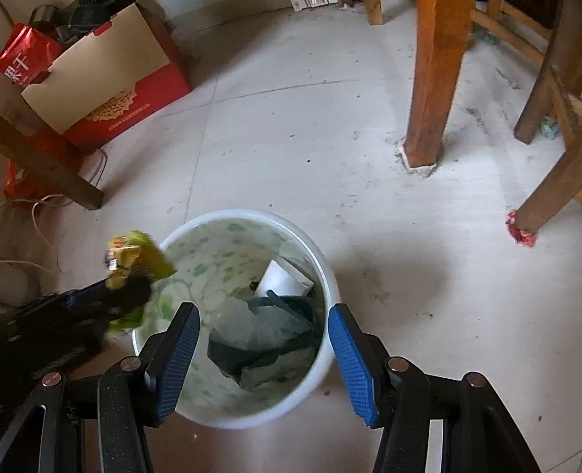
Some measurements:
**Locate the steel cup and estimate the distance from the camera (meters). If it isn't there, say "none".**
none

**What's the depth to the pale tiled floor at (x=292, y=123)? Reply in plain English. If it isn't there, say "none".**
Looks like 0.498 m.

